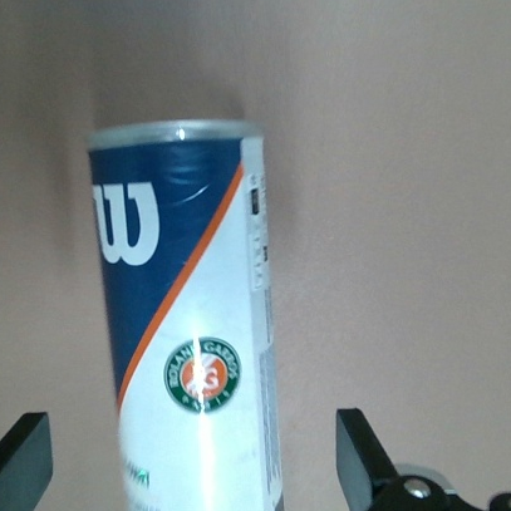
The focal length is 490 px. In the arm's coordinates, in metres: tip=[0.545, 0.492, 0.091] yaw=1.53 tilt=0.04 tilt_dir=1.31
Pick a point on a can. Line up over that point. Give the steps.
Can: pixel (187, 354)
Going straight down, the gripper lands at: (194, 418)
Offset right in the image ≈ -0.002 m
Offset up in the image ≈ 0.023 m
Image right, in the arm's axes = (cos(yaw), sin(yaw)) = (cos(1.53), sin(1.53)) = (0.041, 0.999)
Image up, in the arm's axes = (-sin(yaw), cos(yaw)) = (-0.999, 0.041)
Move = offset right × image right + offset up × image up = -0.002 × (0.041, 0.999) + 0.023 × (-0.999, 0.041) = (-0.023, -0.001) m
New position = tip + move = (0.545, 0.492) + (-0.023, -0.001) = (0.522, 0.491) m
Distance to move = √((-0.023)² + (-0.001)²) = 0.023 m
Lined up before the move (within 0.02 m)? 0.023 ≥ 0.02, so no
